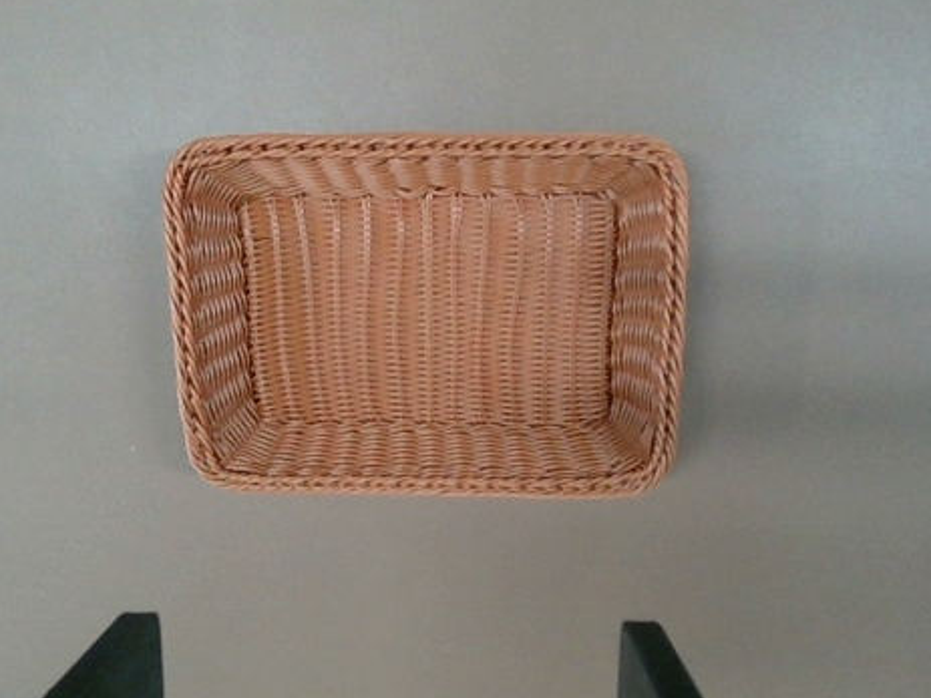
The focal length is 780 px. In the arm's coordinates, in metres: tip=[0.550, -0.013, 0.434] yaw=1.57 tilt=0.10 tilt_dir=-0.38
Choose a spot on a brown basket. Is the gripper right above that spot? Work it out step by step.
Brown basket: pixel (445, 314)
Going straight down, the gripper lands at: (449, 345)
Offset right in the picture ≈ -0.003 m
Offset up in the picture ≈ 0.023 m
Picture right, in the arm's axes = (cos(yaw), sin(yaw)) = (cos(1.57), sin(1.57)) = (0.001, 1.000)
Picture up, in the arm's axes = (-sin(yaw), cos(yaw)) = (-1.000, 0.001)
Move = offset right × picture right + offset up × picture up = -0.003 × (0.001, 1.000) + 0.023 × (-1.000, 0.001) = (-0.023, -0.003) m
New position = tip + move = (0.550, -0.013) + (-0.023, -0.003) = (0.527, -0.016) m
Length of the move = √((-0.023)² + (-0.003)²) = 0.023 m
Lined up (within 0.02 m)? 0.023 ≥ 0.02, so no
